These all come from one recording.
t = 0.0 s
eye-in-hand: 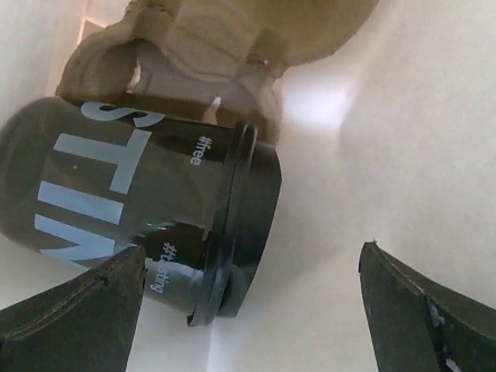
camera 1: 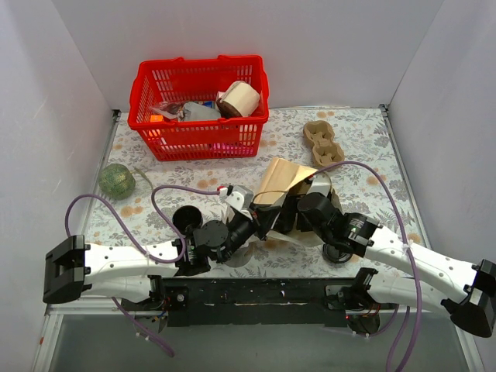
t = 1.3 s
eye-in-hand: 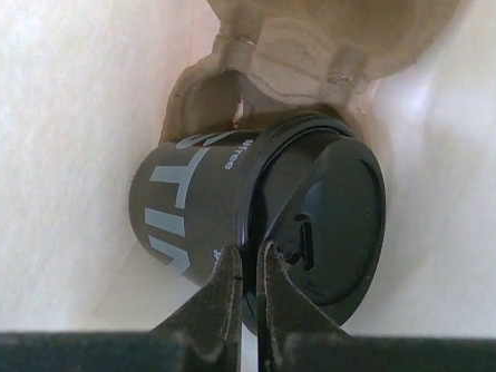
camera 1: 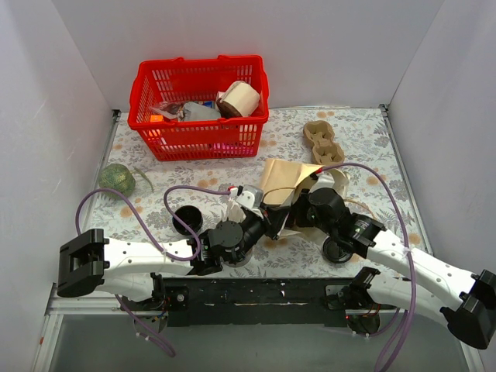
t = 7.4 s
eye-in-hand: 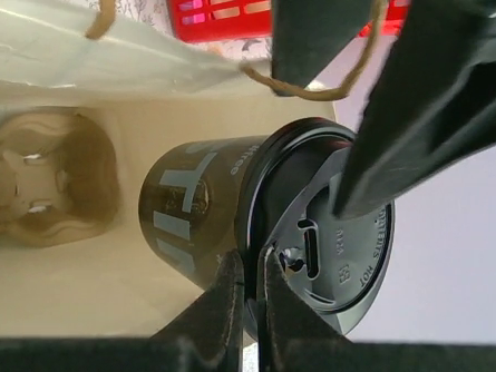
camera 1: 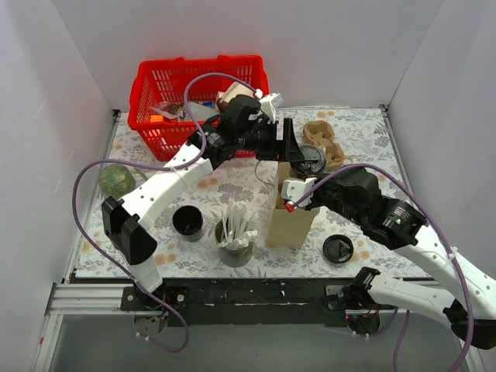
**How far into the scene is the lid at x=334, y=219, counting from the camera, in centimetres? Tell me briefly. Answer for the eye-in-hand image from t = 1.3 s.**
17.3 cm from the camera.

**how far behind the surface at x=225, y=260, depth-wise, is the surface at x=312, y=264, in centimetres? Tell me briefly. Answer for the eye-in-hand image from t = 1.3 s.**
Something like 3.3 cm.

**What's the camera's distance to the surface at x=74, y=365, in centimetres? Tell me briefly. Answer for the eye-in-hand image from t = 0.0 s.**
About 9.2 cm.

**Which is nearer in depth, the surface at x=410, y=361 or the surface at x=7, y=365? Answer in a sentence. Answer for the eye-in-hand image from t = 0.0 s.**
That would be the surface at x=7, y=365.

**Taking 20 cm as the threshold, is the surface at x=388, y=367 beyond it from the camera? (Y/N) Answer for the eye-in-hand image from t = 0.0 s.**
N.

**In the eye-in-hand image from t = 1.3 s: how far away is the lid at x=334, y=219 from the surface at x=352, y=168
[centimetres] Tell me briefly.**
About 2.1 cm apart.

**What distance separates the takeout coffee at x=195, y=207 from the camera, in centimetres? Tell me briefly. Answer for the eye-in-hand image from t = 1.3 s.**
Somewhere near 17.7 cm.

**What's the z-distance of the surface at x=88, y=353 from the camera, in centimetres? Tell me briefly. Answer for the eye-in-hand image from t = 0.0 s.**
Looks like 9.9 cm.

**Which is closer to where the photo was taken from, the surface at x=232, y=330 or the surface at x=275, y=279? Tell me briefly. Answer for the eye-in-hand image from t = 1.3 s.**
the surface at x=232, y=330

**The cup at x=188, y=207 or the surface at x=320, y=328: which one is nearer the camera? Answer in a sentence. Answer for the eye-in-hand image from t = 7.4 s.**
That would be the surface at x=320, y=328.

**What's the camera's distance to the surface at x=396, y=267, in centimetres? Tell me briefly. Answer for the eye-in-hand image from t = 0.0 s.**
Maybe 12.0 cm.

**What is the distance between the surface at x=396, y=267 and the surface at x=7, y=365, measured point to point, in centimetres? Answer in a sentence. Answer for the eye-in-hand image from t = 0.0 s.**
That's roughly 9.5 cm.

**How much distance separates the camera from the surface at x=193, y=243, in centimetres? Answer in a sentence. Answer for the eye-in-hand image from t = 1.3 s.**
I'd estimate 17.7 cm.

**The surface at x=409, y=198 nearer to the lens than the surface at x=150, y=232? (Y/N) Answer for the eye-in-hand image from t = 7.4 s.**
N.

